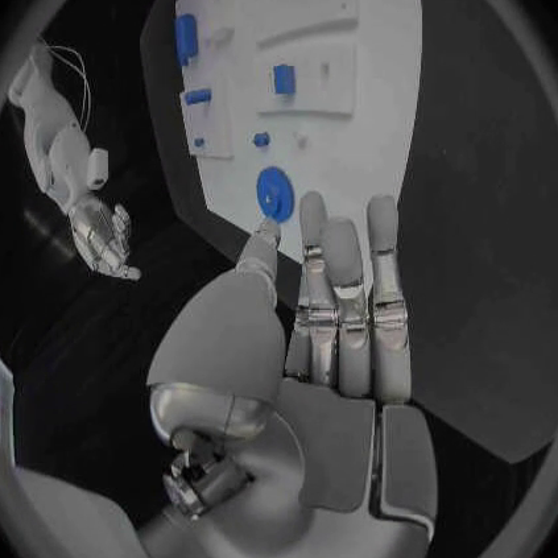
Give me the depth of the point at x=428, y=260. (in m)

approximately 0.138 metres

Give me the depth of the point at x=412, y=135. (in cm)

approximately 10.0 centimetres

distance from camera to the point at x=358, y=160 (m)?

approximately 0.139 metres

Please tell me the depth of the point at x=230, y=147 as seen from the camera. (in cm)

approximately 23.1 centimetres

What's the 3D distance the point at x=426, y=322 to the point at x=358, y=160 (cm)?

approximately 16.2 centimetres

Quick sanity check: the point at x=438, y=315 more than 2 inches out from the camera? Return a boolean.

true

